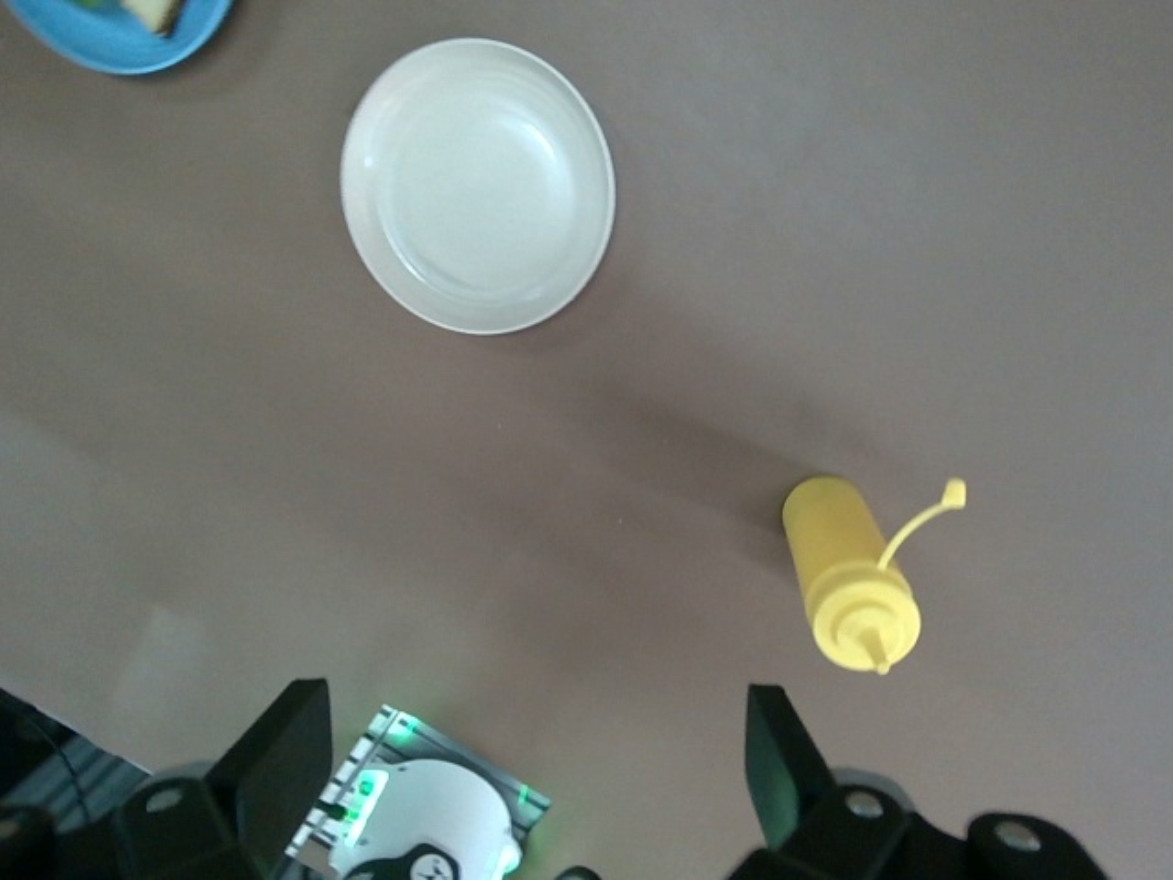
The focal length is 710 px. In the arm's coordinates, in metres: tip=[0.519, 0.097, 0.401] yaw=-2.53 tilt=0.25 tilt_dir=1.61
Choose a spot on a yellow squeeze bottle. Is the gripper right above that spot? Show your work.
Yellow squeeze bottle: pixel (856, 596)
Spot straight below the gripper: (644, 351)
Offset right in the picture ≈ 0.135 m
Offset up in the picture ≈ -0.111 m
Picture right, in the arm's axes = (cos(yaw), sin(yaw)) = (cos(-2.53), sin(-2.53)) = (-0.819, -0.574)
Picture up, in the arm's axes = (-sin(yaw), cos(yaw)) = (0.574, -0.819)
Move = offset right × picture right + offset up × picture up = 0.135 × (-0.819, -0.574) + (-0.111) × (0.574, -0.819) = (-0.174, 0.013) m
New position = tip + move = (0.519, 0.097) + (-0.174, 0.013) = (0.345, 0.110) m
Length of the move = √((-0.174)² + 0.013²) = 0.174 m
Lined up (within 0.02 m)? 0.174 ≥ 0.02, so no
